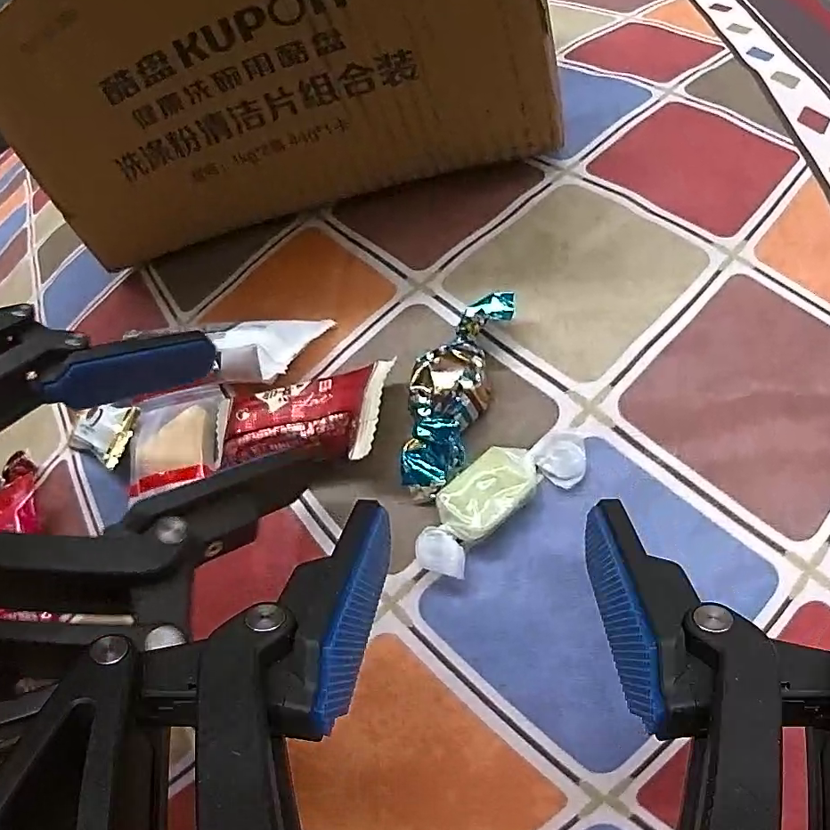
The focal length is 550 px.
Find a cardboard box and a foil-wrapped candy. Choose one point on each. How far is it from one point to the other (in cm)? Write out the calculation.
Cardboard box: pixel (318, 19), depth ≈ 14.8 cm
Foil-wrapped candy: pixel (446, 380), depth ≈ 14.9 cm
Offset across the image ≈ 12.6 cm
Depth offset = 14.9 − 14.8 = 0.1 cm
Straight-line distance = √(offset across the image² + depth offset²) = √(12.6² + 0.1²) = 12.6 cm
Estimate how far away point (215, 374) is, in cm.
17.5
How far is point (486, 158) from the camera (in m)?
0.204
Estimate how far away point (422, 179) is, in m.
0.223
